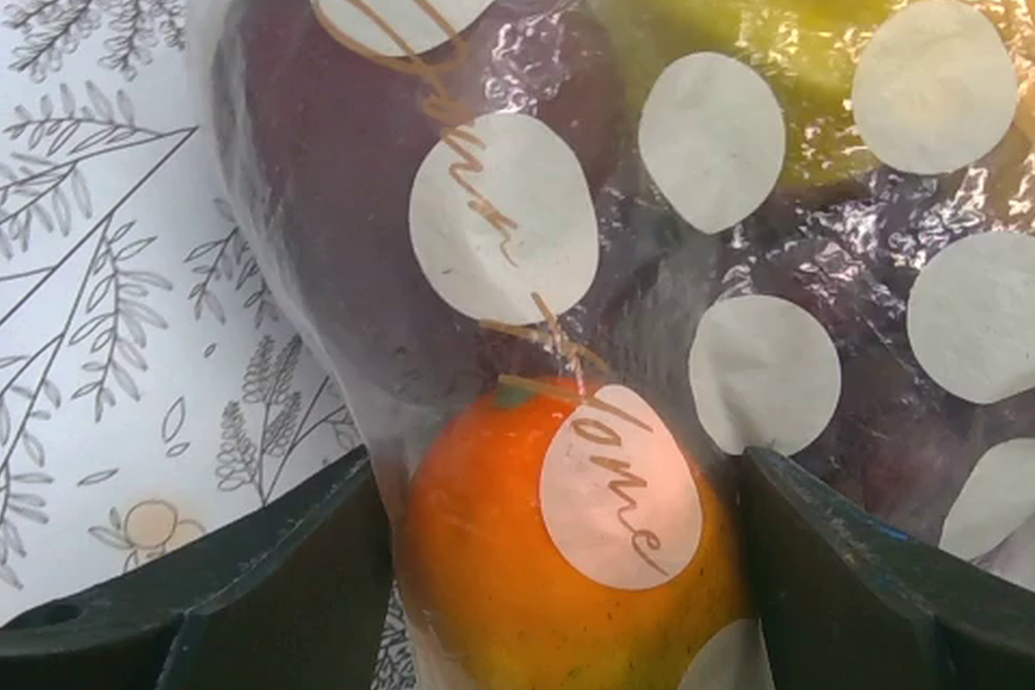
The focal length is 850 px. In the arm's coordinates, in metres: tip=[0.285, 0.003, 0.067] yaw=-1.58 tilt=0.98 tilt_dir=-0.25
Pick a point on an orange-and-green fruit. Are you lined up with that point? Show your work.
Orange-and-green fruit: at (559, 665)
Going straight down, the gripper lands at: (570, 461)
Gap right in the picture ≈ -0.013 m
Gap up in the picture ≈ -0.024 m
Picture right, in the arm's axes = (cos(yaw), sin(yaw)) = (cos(-1.58), sin(-1.58)) = (-0.009, -1.000)
Picture up, in the arm's axes = (-sin(yaw), cos(yaw)) = (1.000, -0.009)
Move = gap right · picture right + gap up · picture up = -0.013 · (-0.009, -1.000) + (-0.024) · (1.000, -0.009) = (-0.024, 0.013) m
Goal = tip + move = (0.285, 0.003) + (-0.024, 0.013) = (0.261, 0.016) m
Distance to move = √((-0.024)² + 0.013²) = 0.027 m
Lined up (within 0.02 m)? 0.027 ≥ 0.02, so no
